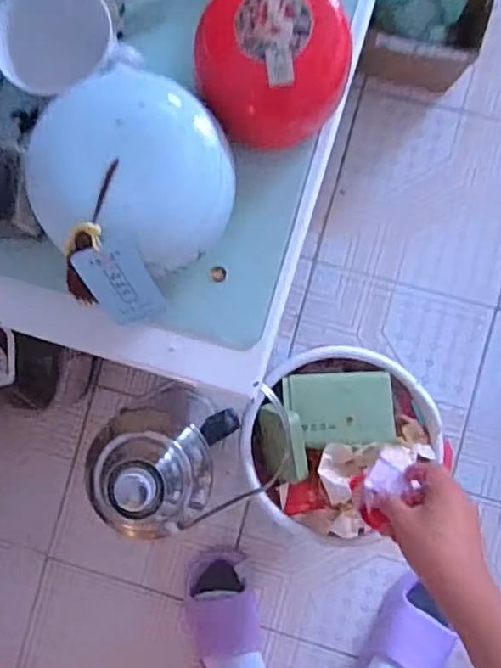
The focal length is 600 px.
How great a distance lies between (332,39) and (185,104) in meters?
0.133

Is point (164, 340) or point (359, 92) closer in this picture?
point (164, 340)

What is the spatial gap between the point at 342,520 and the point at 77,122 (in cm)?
52.3

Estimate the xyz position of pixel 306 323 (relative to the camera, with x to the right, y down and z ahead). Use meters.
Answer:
(0.089, -0.018, 0.989)

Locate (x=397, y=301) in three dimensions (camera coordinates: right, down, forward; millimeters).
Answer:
(234, -53, 993)

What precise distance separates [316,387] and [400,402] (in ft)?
0.381

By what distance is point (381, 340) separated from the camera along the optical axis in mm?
989

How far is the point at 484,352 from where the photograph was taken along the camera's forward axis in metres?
0.999

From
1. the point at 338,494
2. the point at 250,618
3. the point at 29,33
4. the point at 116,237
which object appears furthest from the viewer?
the point at 250,618

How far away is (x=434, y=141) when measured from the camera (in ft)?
3.246

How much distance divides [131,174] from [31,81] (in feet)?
0.525

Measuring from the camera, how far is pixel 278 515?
2.409ft

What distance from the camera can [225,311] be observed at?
575mm

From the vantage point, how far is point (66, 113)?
0.470m

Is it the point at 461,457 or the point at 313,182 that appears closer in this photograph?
the point at 313,182

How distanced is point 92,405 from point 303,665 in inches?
20.72

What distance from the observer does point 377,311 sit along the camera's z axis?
991 millimetres

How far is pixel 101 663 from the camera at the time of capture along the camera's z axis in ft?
3.256

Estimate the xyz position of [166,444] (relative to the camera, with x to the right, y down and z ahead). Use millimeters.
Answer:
(-96, 125, 688)

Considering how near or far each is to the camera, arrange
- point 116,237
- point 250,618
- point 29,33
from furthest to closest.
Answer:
point 250,618, point 29,33, point 116,237

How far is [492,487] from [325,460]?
0.412 metres

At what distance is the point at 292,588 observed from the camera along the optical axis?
98.7cm

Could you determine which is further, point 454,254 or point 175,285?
point 454,254
